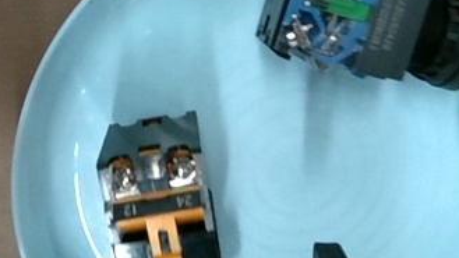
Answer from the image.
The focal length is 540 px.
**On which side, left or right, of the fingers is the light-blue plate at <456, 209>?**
right

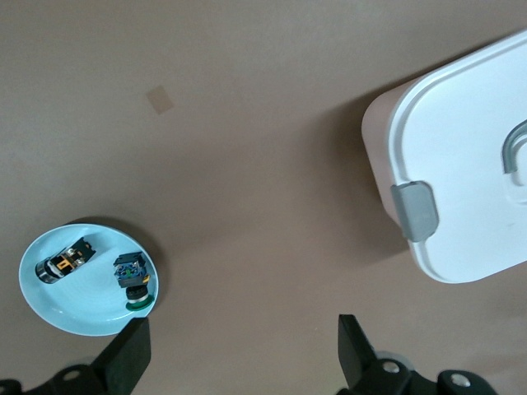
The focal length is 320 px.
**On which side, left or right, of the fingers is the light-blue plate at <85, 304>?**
left

